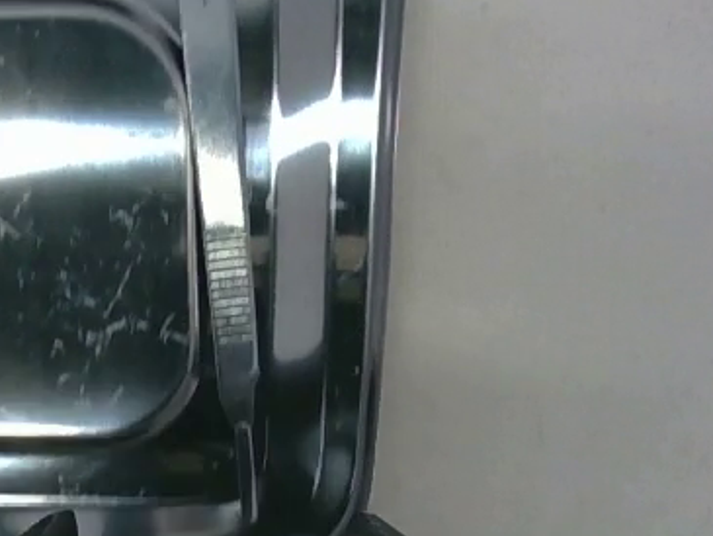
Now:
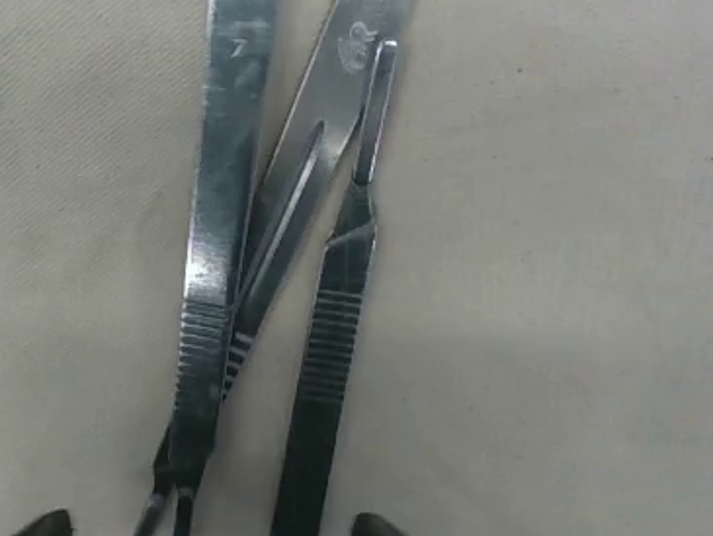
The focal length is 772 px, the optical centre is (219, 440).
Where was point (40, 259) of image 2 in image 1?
out of view
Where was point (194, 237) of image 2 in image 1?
out of view
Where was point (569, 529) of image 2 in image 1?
out of view
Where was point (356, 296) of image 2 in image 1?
out of view
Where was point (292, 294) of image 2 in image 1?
out of view
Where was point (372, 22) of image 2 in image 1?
out of view
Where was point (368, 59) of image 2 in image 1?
out of view
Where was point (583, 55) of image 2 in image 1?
out of view
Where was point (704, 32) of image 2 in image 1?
out of view
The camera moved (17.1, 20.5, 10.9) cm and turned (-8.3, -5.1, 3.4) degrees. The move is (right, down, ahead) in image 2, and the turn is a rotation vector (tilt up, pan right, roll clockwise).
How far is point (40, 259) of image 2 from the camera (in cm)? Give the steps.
In image 1: out of view, so can't triangulate
Depth ~ 14.7 cm
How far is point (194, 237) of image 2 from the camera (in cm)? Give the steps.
In image 1: out of view, so can't triangulate
Depth ~ 14.1 cm
